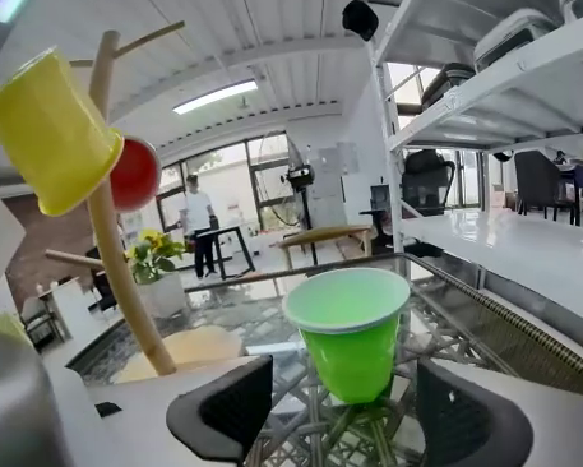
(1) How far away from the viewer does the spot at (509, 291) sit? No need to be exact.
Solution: Roughly 0.6 meters
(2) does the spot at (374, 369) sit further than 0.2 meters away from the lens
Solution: No
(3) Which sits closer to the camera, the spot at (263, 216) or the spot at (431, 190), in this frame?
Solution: The spot at (431, 190)
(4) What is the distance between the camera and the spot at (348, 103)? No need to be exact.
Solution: Roughly 3.4 meters
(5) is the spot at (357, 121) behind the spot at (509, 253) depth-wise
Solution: Yes
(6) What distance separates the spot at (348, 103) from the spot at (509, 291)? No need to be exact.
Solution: Roughly 4.0 meters
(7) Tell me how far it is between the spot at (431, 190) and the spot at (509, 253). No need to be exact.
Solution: Roughly 1.2 meters
